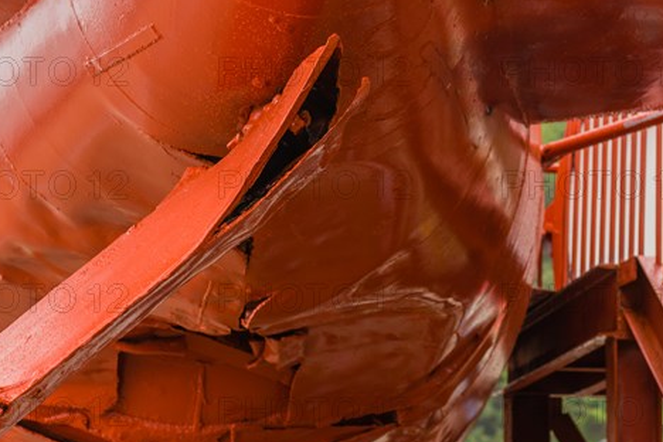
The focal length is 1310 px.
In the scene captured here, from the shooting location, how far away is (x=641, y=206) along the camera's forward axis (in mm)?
6044

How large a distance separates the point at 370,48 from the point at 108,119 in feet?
1.94

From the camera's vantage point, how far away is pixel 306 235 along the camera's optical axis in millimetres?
3174

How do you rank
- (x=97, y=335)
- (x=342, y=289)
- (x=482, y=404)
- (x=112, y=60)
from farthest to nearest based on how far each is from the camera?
(x=482, y=404), (x=342, y=289), (x=112, y=60), (x=97, y=335)

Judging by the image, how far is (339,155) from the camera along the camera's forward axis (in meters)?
2.96

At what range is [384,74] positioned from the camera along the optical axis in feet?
9.06

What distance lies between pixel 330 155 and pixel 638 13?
91 cm

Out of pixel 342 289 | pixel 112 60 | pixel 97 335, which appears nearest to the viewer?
pixel 97 335

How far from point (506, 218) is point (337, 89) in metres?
1.48

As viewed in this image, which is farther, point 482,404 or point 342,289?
point 482,404

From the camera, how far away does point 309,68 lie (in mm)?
2367

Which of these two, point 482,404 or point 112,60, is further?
point 482,404

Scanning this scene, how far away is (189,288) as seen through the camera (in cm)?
327

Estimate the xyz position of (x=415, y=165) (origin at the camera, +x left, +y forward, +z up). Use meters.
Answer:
(-0.20, 3.11, 0.13)

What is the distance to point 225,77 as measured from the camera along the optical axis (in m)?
2.57

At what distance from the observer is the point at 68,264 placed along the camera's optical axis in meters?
3.27

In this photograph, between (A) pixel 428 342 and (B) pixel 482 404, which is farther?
(B) pixel 482 404

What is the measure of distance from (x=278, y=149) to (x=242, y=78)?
0.53 feet

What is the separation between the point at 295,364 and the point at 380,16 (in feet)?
4.66

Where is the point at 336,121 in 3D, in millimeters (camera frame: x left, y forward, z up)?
(-9, 2454, 187)

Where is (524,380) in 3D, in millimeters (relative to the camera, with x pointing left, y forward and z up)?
(-1080, 7314, -890)

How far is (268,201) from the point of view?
242 cm

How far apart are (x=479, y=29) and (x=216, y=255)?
0.92 metres
